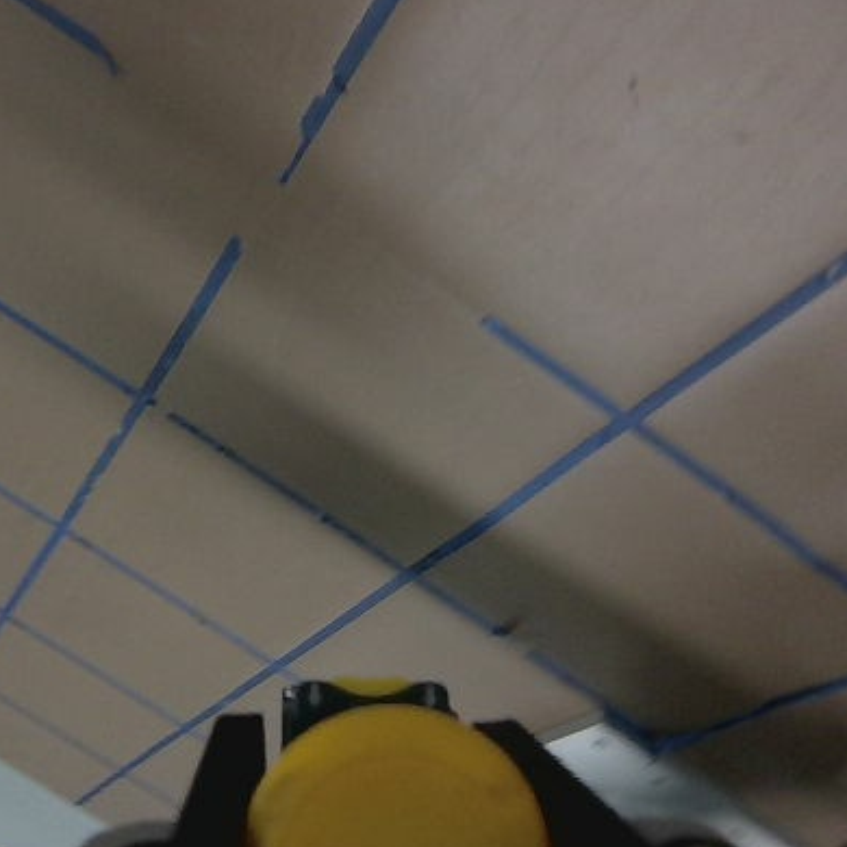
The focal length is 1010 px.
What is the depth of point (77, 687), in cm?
118.4
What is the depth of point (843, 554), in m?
0.589
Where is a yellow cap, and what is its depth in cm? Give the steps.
Location: (394, 819)
Edges: (250, 817), (541, 817)
Size in pixels = 541 - 250 = 291 px
True size ≈ 3.9 cm
Depth = focal length · true size / size in pixels = 1010 · 3.9 / 291 = 13.5 cm
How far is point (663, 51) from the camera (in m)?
0.426
